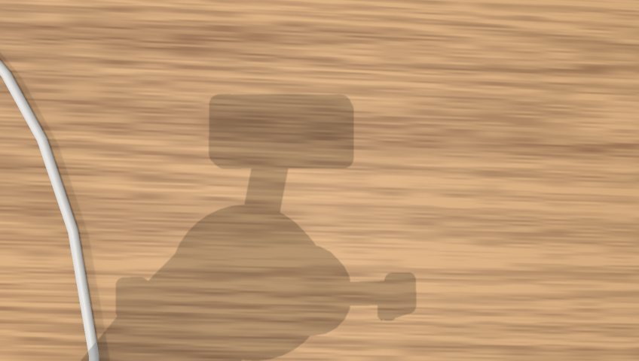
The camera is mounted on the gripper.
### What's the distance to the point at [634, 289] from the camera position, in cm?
24.1 cm.

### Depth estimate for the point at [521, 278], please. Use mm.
239 mm.

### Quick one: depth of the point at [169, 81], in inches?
9.1 in.

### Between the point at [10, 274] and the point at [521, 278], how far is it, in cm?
23.1 cm.

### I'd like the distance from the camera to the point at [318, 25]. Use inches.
9.3 in.

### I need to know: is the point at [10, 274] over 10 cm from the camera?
Yes.

